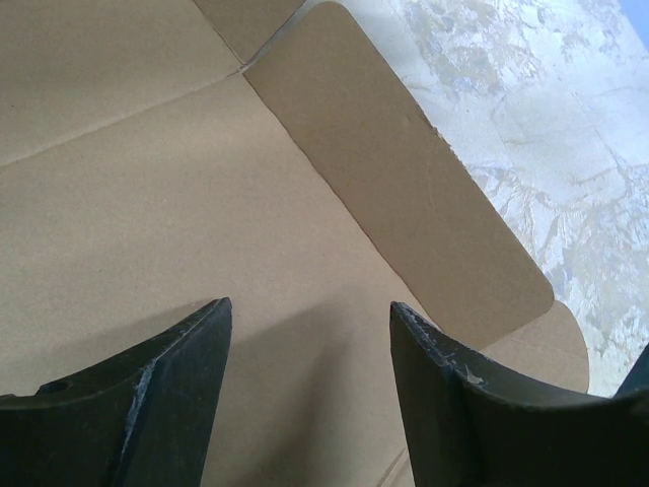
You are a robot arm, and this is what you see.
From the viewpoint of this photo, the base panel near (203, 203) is 0.162 metres away.
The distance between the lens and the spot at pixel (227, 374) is 0.147 metres.
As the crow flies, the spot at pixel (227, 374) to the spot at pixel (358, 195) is 0.098 metres.
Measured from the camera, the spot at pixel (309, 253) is 0.178 metres away.
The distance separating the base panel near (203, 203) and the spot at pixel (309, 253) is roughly 0.050 metres.
